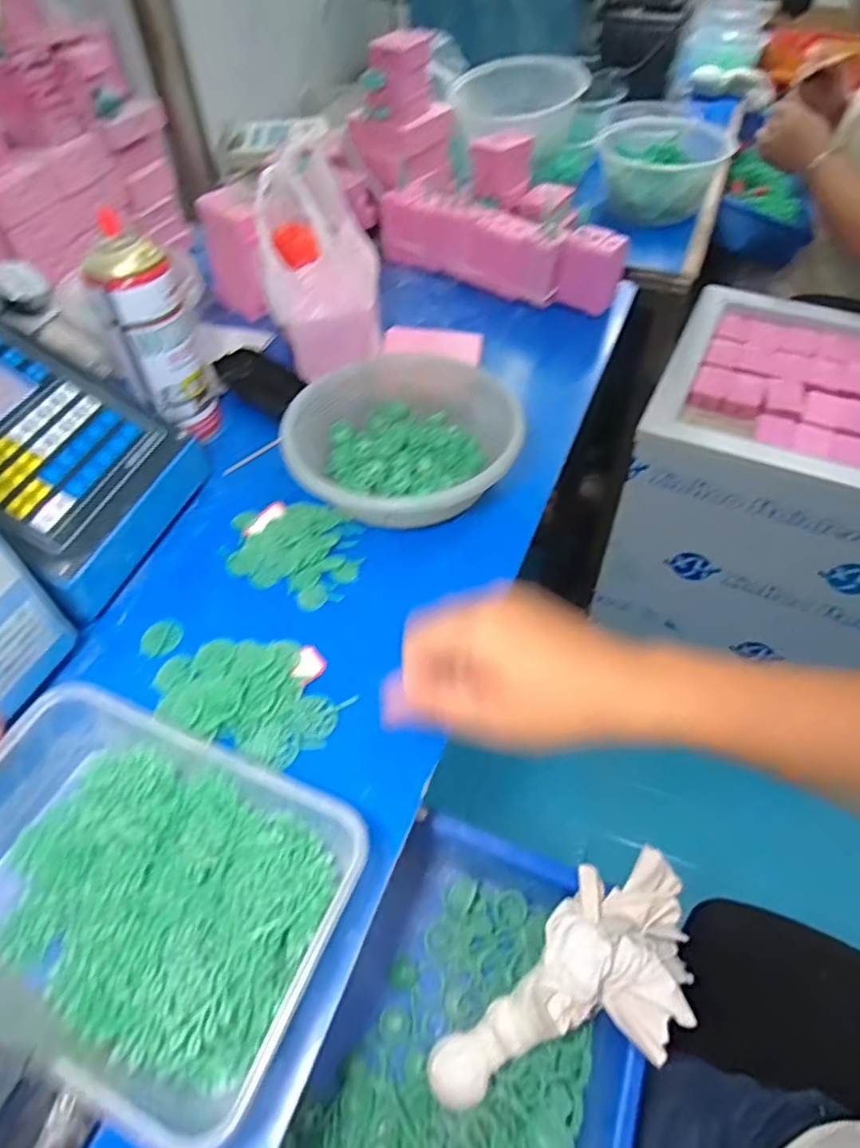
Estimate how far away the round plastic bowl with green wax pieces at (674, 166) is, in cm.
85.5
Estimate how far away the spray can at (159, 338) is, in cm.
52.6
